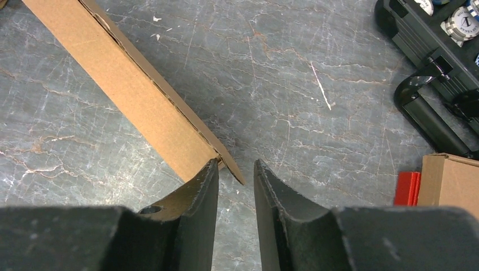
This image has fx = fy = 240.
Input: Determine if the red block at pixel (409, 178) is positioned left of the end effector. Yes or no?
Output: No
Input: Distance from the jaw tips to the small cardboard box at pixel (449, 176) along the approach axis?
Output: Depth-wise, along the approach, the small cardboard box at pixel (449, 176) lies in front of the fingers by 4.7 cm.
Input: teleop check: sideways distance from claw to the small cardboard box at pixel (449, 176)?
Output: To line the gripper up with the small cardboard box at pixel (449, 176), it needs to move 22.5 cm to the right.
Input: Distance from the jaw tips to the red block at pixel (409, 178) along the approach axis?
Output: Looking down the gripper's axis, the fingertips are behind the red block at pixel (409, 178) by 6.0 cm.
